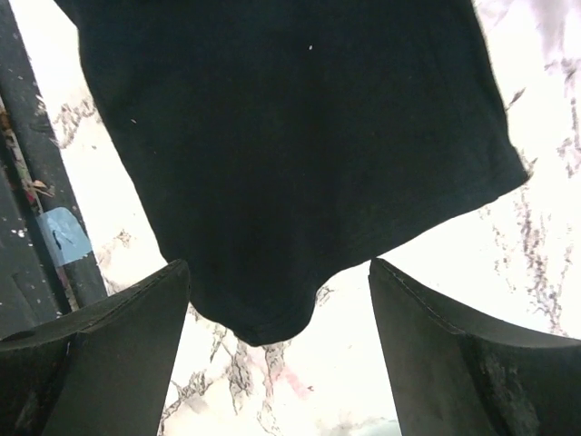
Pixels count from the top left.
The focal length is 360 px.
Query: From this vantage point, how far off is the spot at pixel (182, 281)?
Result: 5.3in
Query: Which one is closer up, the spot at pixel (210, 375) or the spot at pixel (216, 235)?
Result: the spot at pixel (216, 235)
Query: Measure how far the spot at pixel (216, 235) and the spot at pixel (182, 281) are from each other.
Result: 2.2in
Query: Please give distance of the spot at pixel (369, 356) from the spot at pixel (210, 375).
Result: 4.1in
